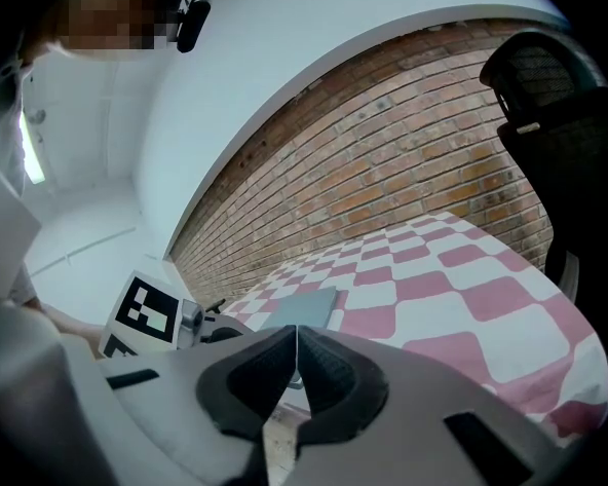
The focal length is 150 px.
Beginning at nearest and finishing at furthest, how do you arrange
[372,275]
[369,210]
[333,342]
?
[333,342] < [372,275] < [369,210]

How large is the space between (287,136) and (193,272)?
1.935 metres

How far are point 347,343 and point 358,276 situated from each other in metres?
0.294

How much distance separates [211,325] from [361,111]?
767 millimetres

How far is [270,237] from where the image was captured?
2.934 feet

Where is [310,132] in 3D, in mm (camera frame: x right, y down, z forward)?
(33, -481, 594)

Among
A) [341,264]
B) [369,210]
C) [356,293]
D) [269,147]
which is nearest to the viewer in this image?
[356,293]

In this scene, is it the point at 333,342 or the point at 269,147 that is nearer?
the point at 333,342

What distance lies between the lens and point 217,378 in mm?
39

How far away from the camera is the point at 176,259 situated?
1935mm

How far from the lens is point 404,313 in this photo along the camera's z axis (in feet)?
0.604

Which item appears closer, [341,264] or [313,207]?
[341,264]

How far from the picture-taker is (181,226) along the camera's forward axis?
1.299 metres

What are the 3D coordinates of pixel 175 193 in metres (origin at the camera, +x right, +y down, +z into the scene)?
(-1.083, -0.428, 1.047)

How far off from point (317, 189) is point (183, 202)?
3.528 ft

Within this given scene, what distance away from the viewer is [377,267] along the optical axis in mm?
345

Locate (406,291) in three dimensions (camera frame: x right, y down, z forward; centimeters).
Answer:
(16.8, 7.8, 22.4)

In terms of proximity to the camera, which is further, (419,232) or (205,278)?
(205,278)

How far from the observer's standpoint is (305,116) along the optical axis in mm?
576

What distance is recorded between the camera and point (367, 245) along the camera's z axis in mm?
520

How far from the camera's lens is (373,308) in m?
0.226

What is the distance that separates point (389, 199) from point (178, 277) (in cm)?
295.7

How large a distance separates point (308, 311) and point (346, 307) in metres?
0.074
